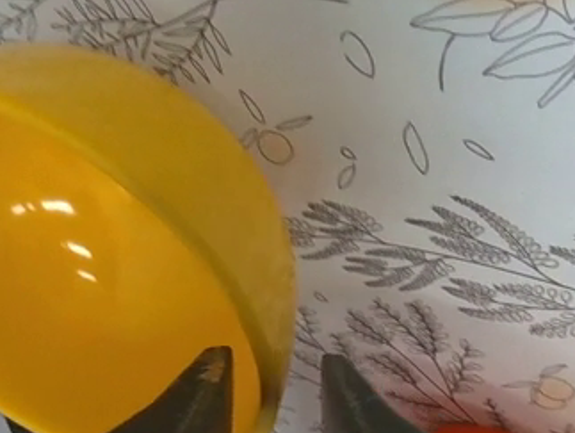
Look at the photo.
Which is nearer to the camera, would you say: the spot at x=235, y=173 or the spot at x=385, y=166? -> spot at x=235, y=173
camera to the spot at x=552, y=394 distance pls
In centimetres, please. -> 18.8
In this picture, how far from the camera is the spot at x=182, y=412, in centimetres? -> 10.3
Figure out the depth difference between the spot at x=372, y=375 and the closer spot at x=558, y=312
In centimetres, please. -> 4.1
